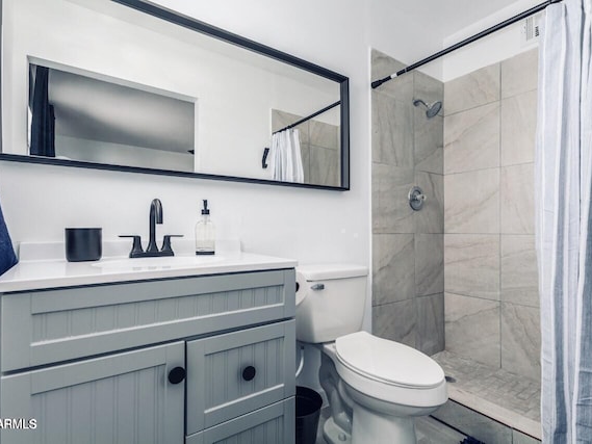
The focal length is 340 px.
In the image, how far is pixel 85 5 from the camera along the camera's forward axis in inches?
46.6

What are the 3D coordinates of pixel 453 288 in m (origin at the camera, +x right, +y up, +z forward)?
(1.12, -0.47, 2.41)

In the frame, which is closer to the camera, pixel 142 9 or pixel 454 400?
pixel 142 9

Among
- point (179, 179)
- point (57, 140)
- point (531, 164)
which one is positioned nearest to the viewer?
point (57, 140)

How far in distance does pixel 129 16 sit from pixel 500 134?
7.08 ft

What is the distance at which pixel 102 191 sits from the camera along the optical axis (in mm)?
1226

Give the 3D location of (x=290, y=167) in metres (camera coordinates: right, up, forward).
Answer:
(-0.03, 0.27, 1.68)

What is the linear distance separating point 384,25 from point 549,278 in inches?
67.2

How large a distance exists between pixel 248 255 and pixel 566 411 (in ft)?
4.48

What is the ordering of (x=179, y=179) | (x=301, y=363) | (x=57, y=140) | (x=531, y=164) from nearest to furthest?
1. (x=57, y=140)
2. (x=179, y=179)
3. (x=301, y=363)
4. (x=531, y=164)

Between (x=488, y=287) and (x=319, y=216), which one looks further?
(x=488, y=287)

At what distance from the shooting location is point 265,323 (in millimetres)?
1082

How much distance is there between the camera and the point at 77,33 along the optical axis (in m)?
1.17

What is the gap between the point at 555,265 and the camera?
4.27 ft

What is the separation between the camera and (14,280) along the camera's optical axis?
0.72 m

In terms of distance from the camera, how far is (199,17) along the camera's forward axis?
1428 millimetres

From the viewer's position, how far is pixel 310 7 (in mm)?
1786

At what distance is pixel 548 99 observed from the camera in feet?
4.50

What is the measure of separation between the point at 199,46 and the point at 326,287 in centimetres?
118

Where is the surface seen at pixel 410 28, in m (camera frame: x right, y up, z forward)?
(0.76, 1.29, 2.25)

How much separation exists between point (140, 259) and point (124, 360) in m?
0.45

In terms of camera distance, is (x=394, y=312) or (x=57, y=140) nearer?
(x=57, y=140)

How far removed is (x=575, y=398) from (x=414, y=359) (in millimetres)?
567
